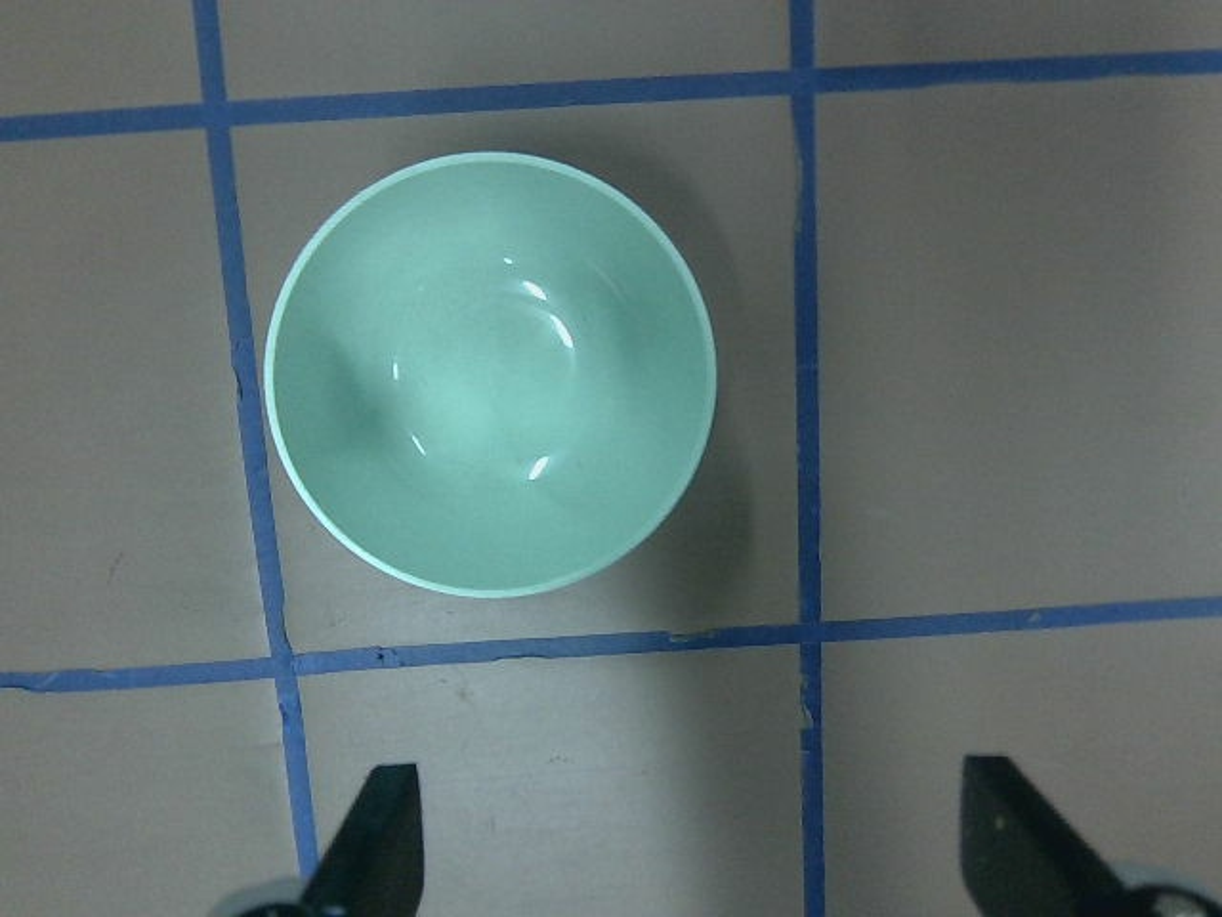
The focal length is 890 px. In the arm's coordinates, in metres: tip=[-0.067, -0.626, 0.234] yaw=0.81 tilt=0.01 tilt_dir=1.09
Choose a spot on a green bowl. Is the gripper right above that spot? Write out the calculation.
Green bowl: at (491, 373)
Where the gripper would land: (642, 532)
Gap right in the image ≈ -0.062 m
Gap up in the image ≈ 0.072 m
Image right, in the arm's axes = (cos(yaw), sin(yaw)) = (cos(0.81), sin(0.81)) = (0.689, 0.724)
Image up, in the arm's axes = (-sin(yaw), cos(yaw)) = (-0.724, 0.689)
Move = gap right · image right + gap up · image up = -0.062 · (0.689, 0.724) + 0.072 · (-0.724, 0.689) = (-0.095, 0.005) m
Goal = tip + move = (-0.067, -0.626) + (-0.095, 0.005) = (-0.162, -0.621) m
Length of the move = √((-0.095)² + 0.005²) = 0.095 m
Lined up (within 0.02 m)? 0.095 ≥ 0.02, so no
